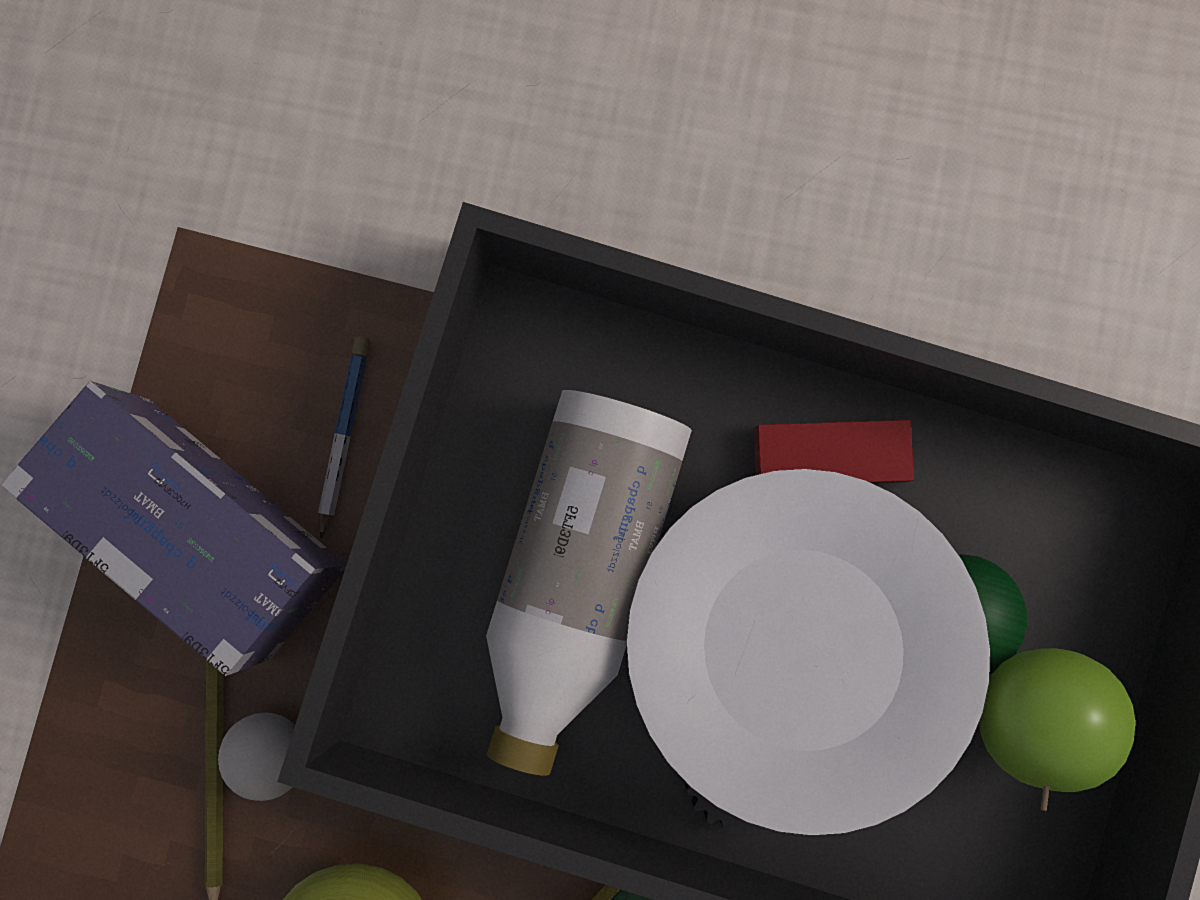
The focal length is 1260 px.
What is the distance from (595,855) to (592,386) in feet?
0.717

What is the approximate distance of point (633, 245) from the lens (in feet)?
2.047

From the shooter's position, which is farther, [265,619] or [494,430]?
[494,430]

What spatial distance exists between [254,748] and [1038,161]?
0.470m

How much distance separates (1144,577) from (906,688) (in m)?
0.147

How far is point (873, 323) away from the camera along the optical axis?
62.1cm

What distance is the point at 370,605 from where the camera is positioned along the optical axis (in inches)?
22.51

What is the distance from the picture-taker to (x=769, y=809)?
530 millimetres

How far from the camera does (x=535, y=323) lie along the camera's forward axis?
61.7cm

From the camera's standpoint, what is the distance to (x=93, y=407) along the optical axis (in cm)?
54.2

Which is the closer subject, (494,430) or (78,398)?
(78,398)

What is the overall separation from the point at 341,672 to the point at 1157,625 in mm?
386

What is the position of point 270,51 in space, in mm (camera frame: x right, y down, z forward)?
(-165, -200, 631)

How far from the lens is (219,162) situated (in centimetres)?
62.7

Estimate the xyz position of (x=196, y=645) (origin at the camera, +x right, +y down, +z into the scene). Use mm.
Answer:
(-171, 83, 535)

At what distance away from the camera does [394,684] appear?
604mm
